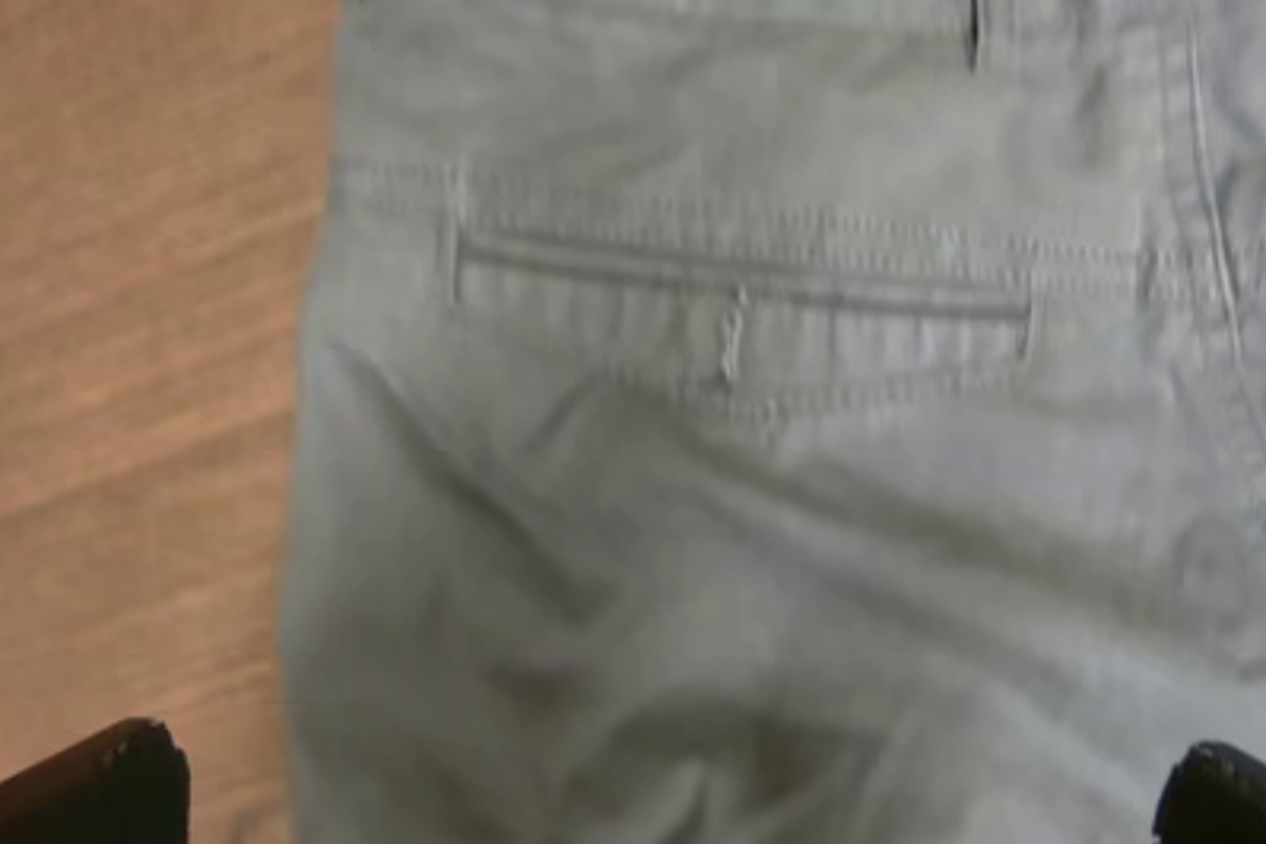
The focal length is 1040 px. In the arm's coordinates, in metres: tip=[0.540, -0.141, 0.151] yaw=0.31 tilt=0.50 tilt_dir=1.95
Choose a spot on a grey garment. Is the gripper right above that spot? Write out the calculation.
Grey garment: pixel (997, 318)
Where the gripper would land: (695, 580)
Offset right in the picture ≈ 0.071 m
Offset up in the picture ≈ 0.064 m
Picture right, in the arm's axes = (cos(yaw), sin(yaw)) = (cos(0.31), sin(0.31)) = (0.952, 0.305)
Picture up, in the arm's axes = (-sin(yaw), cos(yaw)) = (-0.305, 0.952)
Move = offset right × picture right + offset up × picture up = 0.071 × (0.952, 0.305) + 0.064 × (-0.305, 0.952) = (0.048, 0.083) m
Goal = tip + move = (0.540, -0.141) + (0.048, 0.083) = (0.588, -0.058) m
Distance to move = √(0.048² + 0.083²) = 0.096 m
Lined up (within 0.02 m)? 0.096 ≥ 0.02, so no
